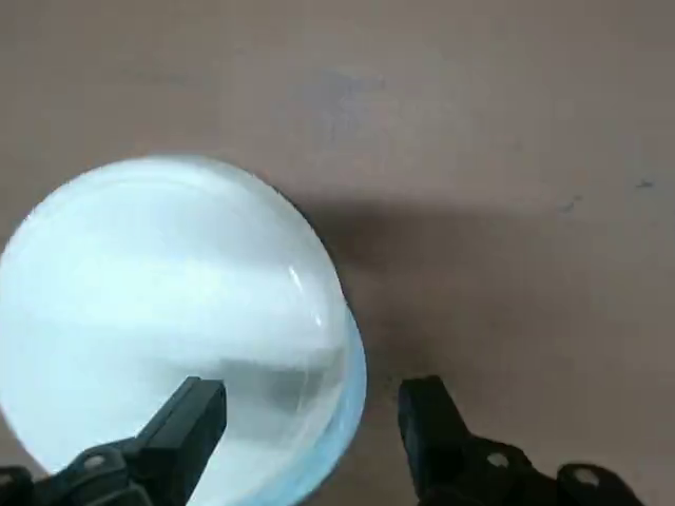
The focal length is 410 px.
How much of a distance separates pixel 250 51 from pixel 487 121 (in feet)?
0.386

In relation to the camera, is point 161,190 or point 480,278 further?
point 480,278

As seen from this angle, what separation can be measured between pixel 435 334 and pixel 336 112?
0.408ft

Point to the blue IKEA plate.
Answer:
(344, 427)

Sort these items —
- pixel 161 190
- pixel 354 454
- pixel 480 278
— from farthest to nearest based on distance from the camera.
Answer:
pixel 354 454
pixel 480 278
pixel 161 190

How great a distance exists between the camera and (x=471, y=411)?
225 millimetres

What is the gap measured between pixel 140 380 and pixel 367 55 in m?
0.173

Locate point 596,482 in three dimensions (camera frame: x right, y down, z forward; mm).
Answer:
(64, 56, 101)

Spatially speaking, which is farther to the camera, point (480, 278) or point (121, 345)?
point (480, 278)

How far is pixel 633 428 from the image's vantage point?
0.221 m

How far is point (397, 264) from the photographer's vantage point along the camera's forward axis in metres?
0.210

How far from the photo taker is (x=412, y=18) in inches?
7.32

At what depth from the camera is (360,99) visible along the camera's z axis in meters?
0.195

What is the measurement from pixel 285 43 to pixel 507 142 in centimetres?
11.6

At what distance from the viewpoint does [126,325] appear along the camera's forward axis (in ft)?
0.523

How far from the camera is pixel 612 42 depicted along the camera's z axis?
18.4 cm

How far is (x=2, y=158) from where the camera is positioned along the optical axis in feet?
0.688

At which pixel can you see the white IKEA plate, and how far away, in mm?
(159, 316), 158 mm

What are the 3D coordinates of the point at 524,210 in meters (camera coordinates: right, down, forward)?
(0.091, -0.023, 0.201)
